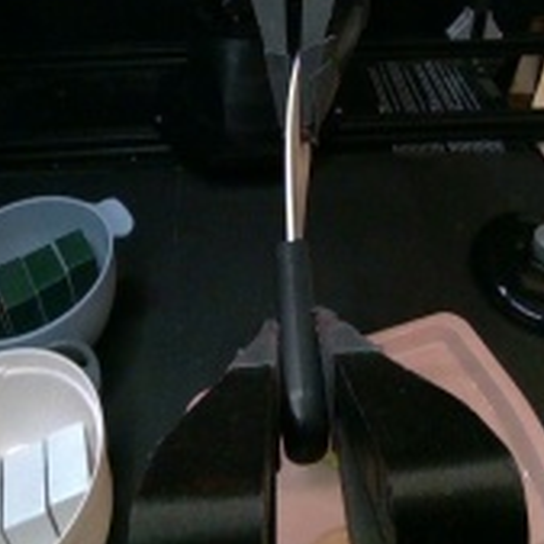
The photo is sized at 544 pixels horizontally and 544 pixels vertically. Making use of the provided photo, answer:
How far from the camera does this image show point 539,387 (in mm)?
356

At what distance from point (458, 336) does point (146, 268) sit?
25.9 centimetres

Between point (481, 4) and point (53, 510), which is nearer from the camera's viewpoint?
point (53, 510)

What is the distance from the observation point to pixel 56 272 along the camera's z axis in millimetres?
357

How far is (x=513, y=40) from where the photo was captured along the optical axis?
2.347 ft

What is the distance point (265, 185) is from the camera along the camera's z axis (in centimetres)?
51.4

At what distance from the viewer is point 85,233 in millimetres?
402

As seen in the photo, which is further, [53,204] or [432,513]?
[53,204]

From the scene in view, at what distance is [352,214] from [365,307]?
9.9 cm

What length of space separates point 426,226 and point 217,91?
0.25 meters

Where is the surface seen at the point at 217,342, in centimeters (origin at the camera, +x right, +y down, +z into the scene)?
(-4.2, 4.1, 38.8)

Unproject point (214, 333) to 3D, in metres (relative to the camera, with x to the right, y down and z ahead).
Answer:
(-0.044, 0.035, 0.393)

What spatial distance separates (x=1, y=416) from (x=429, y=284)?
0.33m

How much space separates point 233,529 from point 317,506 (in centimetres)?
24.6

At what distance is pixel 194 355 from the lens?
14.95 inches

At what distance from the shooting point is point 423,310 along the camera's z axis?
1.341 feet

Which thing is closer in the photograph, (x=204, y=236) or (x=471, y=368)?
(x=471, y=368)

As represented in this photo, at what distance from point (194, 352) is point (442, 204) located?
272 mm

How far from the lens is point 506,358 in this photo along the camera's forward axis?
1.226 ft

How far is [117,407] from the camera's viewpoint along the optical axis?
351 mm

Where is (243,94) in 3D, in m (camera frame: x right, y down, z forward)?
(-0.030, -0.139, 0.530)

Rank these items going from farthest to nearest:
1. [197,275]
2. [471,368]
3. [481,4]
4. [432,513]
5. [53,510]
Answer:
[481,4] > [197,275] > [471,368] > [53,510] > [432,513]

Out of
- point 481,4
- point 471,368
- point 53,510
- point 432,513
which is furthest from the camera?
point 481,4
